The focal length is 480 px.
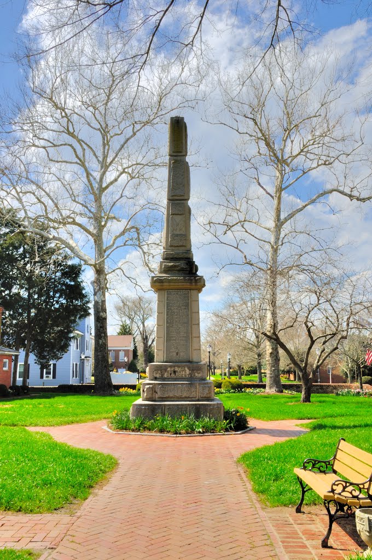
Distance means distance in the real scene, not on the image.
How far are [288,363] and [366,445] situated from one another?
55240mm

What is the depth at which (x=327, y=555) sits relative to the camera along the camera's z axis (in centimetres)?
424

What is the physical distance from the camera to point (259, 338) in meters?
45.5

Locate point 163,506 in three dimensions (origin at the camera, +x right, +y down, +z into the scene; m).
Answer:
(-0.26, 2.69, 5.66)

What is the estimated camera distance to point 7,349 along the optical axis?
33906 mm

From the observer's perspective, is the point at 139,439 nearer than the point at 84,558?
No

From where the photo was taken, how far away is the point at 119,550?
14.3ft

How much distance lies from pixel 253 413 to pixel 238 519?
10.7 meters

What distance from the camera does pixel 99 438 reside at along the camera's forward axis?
35.6 ft

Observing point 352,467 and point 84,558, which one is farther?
point 352,467

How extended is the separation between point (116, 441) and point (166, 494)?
4.45 meters

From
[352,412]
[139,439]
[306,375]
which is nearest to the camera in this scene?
[139,439]

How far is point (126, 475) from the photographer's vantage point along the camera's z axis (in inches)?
285

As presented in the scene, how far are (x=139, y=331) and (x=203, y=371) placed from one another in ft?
174

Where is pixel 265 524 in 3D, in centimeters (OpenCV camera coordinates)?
(85, 260, 507)

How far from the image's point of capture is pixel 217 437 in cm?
1083

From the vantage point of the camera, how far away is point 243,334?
1147 inches

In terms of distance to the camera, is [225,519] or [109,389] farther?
[109,389]

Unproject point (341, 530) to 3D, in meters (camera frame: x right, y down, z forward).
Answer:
(1.60, 2.58, 4.91)

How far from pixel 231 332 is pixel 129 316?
2958 centimetres

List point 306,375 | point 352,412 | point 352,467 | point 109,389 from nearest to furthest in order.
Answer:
point 352,467, point 352,412, point 306,375, point 109,389

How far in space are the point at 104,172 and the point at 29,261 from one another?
11646 millimetres

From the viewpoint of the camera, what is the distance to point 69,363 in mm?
49938
